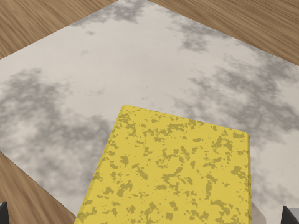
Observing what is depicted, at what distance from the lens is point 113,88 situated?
0.218 m

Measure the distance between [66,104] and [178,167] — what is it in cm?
10.4

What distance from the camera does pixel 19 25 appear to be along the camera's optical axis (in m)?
0.261

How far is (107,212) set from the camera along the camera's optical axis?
113 millimetres

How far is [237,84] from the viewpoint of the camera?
9.23 inches

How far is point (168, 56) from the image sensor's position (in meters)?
0.250

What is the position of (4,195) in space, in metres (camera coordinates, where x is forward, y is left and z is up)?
(0.154, 0.075, -0.043)

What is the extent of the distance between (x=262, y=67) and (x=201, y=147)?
0.145 metres

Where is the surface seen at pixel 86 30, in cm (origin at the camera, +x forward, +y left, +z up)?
(26.6, 5.6, 7.3)

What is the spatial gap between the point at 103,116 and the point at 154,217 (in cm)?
9.8

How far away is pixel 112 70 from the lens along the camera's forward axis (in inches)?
9.11

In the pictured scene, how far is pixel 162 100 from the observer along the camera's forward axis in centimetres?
21.4

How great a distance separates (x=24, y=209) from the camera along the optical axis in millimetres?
150

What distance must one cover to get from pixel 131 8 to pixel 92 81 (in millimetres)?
117

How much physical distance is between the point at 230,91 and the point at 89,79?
106mm

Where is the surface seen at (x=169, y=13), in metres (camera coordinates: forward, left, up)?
(0.301, -0.020, 0.099)

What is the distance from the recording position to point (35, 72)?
0.724 feet
